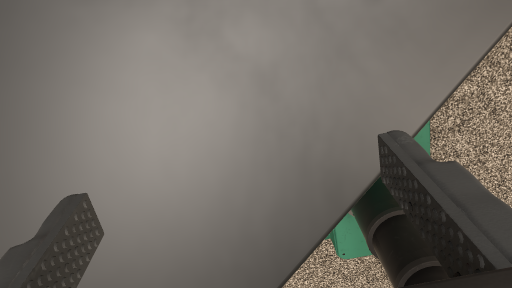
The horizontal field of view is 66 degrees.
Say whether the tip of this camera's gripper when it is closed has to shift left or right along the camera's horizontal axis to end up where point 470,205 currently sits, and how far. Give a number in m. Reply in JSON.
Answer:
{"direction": "right", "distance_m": 0.060}

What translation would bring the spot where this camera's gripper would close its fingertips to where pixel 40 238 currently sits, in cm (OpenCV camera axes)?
(-6.0, 1.4, -2.9)

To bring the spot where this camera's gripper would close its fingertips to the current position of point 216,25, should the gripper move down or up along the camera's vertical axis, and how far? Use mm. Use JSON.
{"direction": "up", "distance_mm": 137}

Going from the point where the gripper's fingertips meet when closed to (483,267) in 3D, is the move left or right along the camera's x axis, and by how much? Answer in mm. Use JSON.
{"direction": "right", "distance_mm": 56}

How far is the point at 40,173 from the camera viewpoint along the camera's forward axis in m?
0.461

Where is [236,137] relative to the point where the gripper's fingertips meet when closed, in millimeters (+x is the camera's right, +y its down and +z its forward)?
(-15, -24, 301)

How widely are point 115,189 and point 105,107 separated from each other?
0.338ft

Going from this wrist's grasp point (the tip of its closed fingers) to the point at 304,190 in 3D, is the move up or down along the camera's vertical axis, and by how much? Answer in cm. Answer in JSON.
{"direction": "down", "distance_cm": 4.1}

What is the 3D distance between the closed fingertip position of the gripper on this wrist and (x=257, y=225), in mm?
360

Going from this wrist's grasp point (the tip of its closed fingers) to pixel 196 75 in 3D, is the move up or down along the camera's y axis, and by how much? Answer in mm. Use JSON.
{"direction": "up", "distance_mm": 90}

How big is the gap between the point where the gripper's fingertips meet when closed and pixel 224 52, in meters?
0.286

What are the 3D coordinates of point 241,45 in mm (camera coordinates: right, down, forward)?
(-15, -103, 412)

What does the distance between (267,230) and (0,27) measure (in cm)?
37.1

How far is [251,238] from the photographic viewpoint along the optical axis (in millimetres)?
509

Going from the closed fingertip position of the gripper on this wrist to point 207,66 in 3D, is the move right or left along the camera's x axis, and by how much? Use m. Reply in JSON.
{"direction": "left", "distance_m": 0.044}

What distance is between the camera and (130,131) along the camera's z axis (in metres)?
0.444

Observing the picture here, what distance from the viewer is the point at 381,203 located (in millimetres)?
1016

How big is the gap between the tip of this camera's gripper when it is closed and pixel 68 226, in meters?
0.060

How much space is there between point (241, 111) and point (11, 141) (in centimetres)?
26.2

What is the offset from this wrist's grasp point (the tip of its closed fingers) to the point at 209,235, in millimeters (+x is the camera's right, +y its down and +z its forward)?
(-52, 101, 353)
